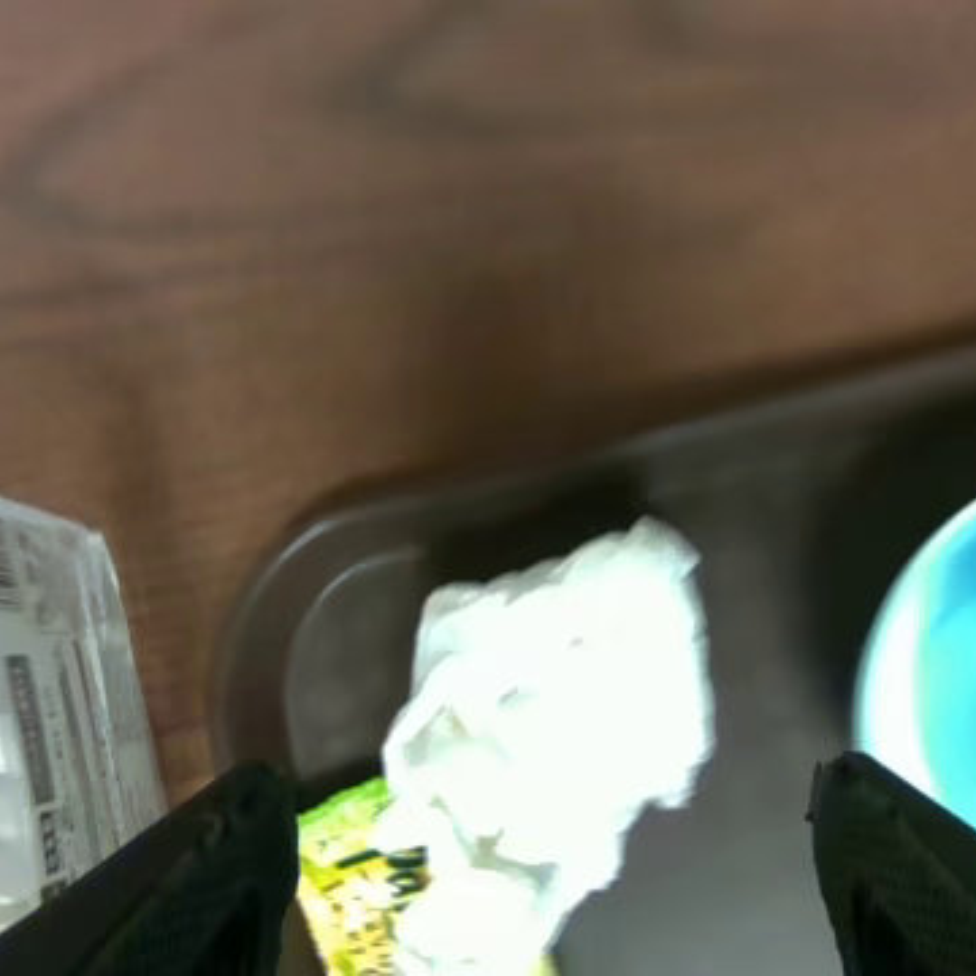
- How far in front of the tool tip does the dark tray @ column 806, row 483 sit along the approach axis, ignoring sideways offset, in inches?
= 5.7
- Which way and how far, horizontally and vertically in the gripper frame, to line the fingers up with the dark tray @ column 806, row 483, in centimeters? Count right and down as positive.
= [+7.1, +3.1]
